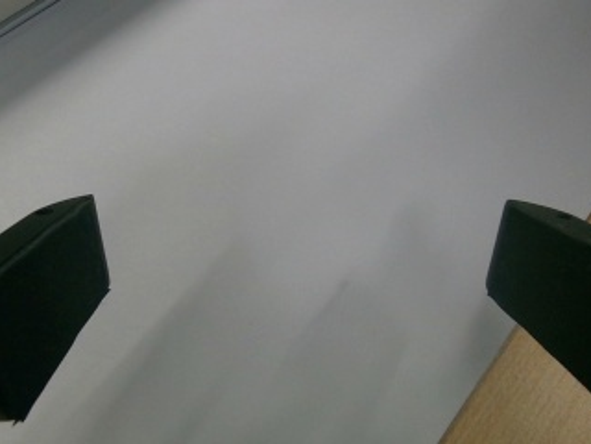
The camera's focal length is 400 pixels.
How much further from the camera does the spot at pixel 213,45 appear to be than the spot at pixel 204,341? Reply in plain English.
Taking the spot at pixel 204,341 as the reference, the spot at pixel 213,45 is farther away by 5.8 centimeters.
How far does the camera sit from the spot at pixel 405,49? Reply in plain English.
Looking through the camera, the spot at pixel 405,49 is about 17.6 centimeters away.
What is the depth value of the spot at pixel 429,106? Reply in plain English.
Looking through the camera, the spot at pixel 429,106 is about 16.1 centimeters away.
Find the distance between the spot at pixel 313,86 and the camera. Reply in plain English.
The camera's distance to the spot at pixel 313,86 comes out to 16.6 centimeters.
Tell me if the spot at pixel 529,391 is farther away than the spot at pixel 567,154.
Nope
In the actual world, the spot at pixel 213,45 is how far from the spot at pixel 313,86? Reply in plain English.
The Euclidean distance from the spot at pixel 213,45 to the spot at pixel 313,86 measures 5.1 centimeters.
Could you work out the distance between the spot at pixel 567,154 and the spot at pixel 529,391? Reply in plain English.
Straight-line distance, the spot at pixel 567,154 to the spot at pixel 529,391: 8.6 centimeters.
